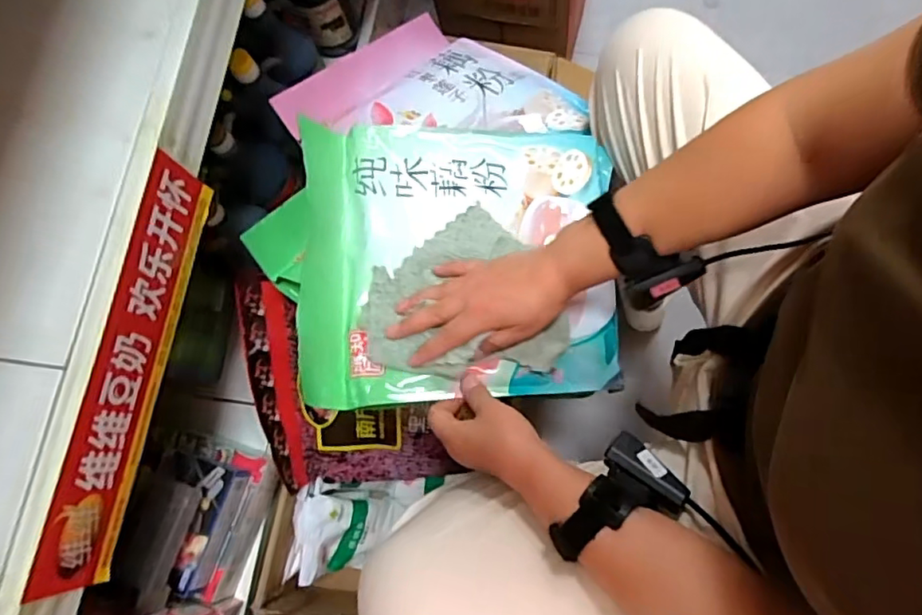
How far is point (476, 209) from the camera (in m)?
0.534
